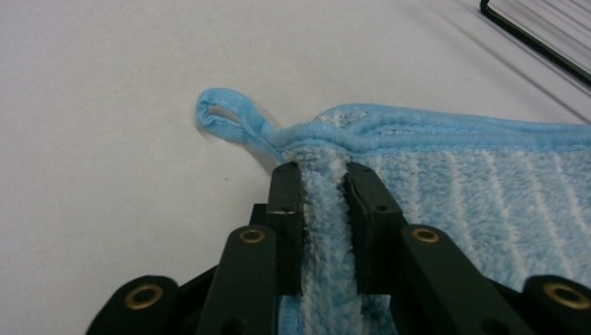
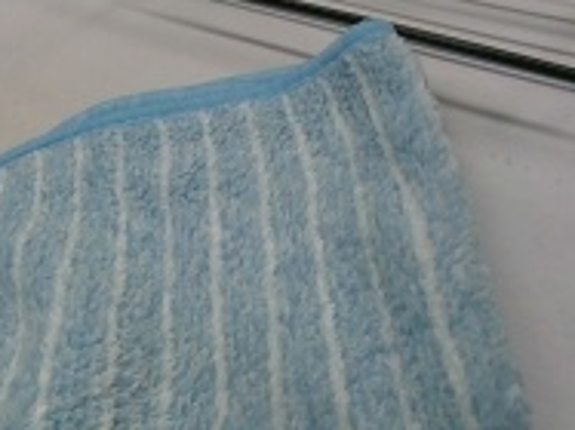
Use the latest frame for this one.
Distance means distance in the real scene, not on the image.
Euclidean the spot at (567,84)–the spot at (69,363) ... 0.18 m
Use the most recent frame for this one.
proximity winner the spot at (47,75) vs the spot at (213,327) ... The spot at (213,327)
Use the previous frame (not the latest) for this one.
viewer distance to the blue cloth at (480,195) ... 0.11 m
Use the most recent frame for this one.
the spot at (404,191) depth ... 0.18 m
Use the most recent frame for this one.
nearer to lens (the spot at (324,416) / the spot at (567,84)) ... The spot at (324,416)
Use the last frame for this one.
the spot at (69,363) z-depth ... 0.17 m
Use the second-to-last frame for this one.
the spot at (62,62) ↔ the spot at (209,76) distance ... 0.06 m
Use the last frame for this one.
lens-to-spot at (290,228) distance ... 0.18 m
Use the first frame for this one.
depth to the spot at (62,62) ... 0.13 m
